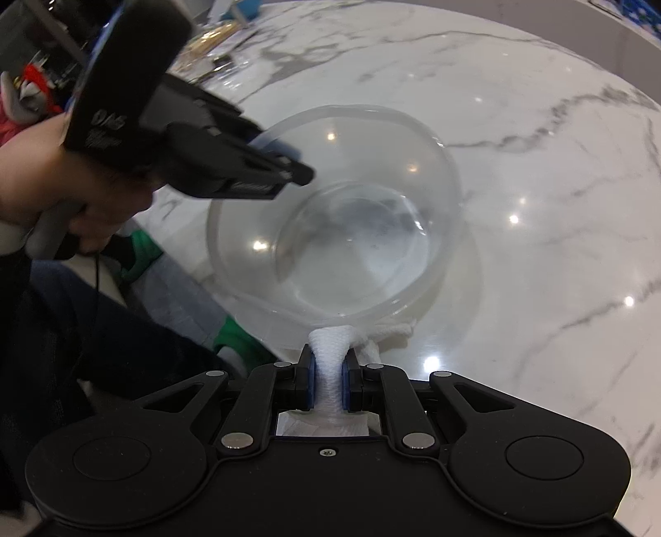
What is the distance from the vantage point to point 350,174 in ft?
0.874

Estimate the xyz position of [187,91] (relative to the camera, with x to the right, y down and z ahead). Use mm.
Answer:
(-97, -128, 169)

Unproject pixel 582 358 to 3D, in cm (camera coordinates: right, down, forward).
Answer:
(19.3, 6.1, 17.0)

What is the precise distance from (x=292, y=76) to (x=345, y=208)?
9.92 inches

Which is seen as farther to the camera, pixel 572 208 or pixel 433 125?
pixel 433 125

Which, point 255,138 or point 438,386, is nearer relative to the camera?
point 438,386

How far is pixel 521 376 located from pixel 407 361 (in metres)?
0.087

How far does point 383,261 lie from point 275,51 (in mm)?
428

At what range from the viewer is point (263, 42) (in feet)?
1.451

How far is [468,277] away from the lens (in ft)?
0.714

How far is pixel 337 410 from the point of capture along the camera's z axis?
109mm

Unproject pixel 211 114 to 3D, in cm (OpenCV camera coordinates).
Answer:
(-8.1, -11.3, 18.1)

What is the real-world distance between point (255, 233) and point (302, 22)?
1.600ft

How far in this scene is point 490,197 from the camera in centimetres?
23.4

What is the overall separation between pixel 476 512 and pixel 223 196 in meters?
0.158

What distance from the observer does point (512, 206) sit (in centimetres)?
22.5

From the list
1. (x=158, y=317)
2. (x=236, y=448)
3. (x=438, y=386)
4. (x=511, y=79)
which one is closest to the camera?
(x=236, y=448)

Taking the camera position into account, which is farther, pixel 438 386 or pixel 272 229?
pixel 272 229

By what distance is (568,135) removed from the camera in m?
0.231

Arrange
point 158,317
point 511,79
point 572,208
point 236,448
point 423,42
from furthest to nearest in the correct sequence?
point 158,317 > point 423,42 > point 511,79 > point 572,208 > point 236,448

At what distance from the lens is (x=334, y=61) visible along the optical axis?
14.02 inches

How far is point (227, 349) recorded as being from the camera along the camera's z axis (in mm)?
596

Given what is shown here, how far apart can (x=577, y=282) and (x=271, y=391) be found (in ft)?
0.799
